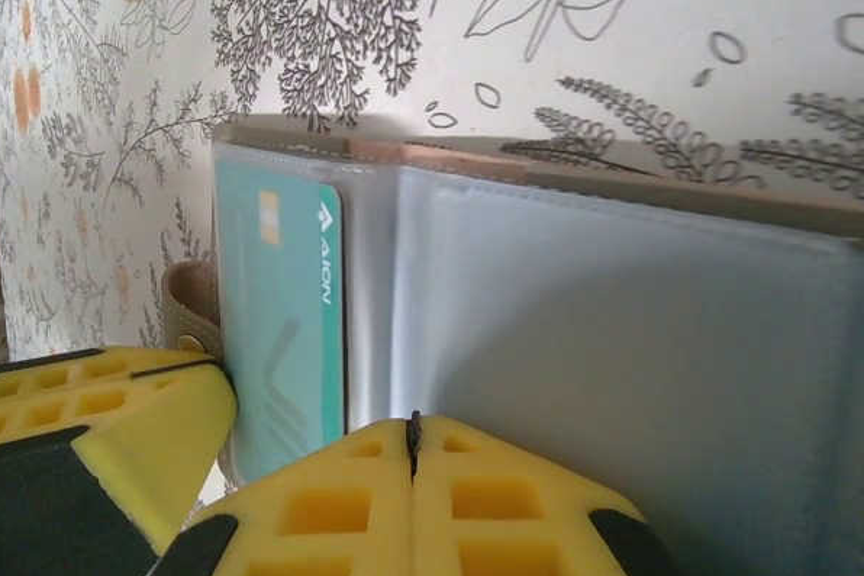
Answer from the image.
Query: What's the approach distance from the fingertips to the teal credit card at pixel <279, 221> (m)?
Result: 0.039 metres
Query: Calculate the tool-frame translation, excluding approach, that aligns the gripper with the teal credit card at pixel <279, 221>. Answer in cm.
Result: 2.7 centimetres to the left, 2.4 centimetres up
